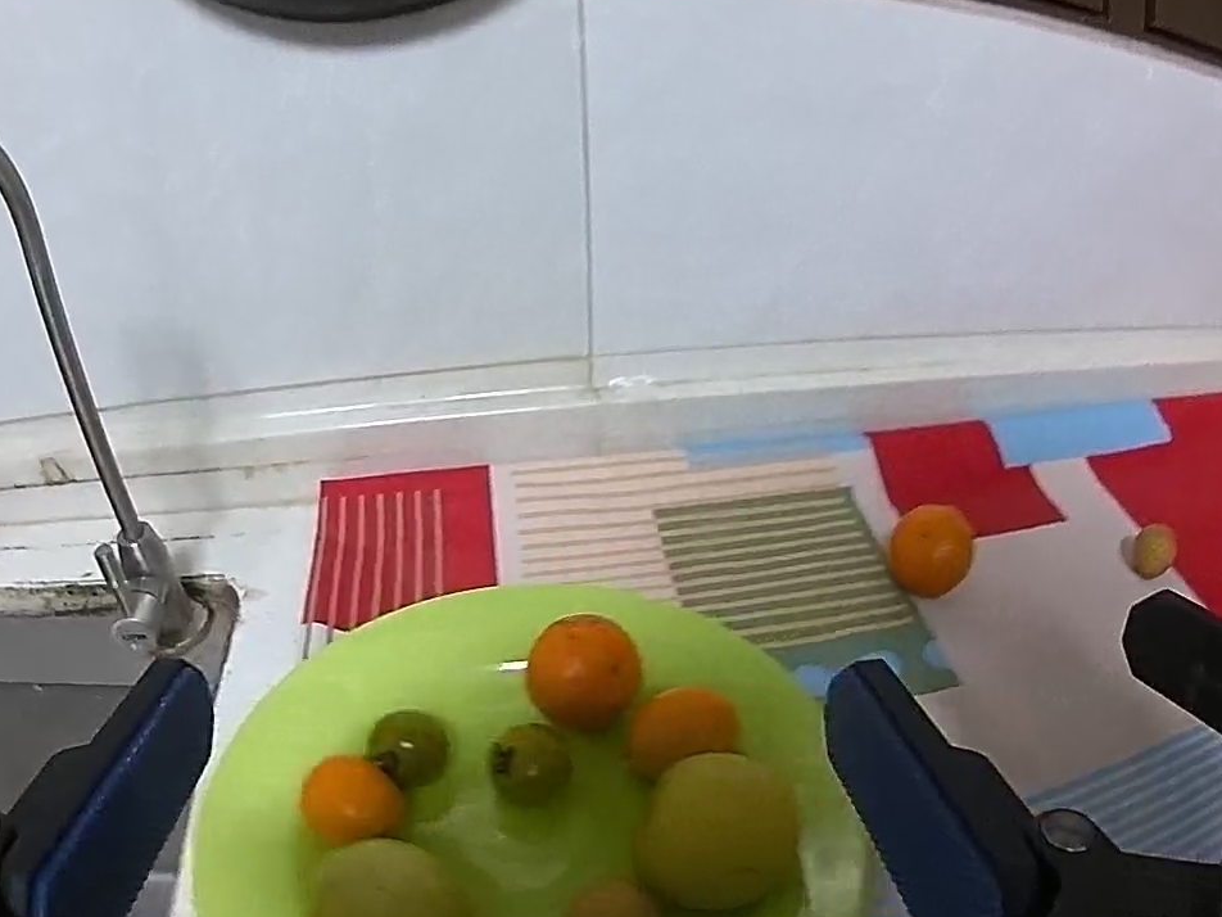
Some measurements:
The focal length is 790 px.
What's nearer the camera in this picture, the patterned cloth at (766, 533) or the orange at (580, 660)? The orange.
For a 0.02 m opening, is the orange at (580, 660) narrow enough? No.
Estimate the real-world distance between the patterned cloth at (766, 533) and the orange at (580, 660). 0.148 m.
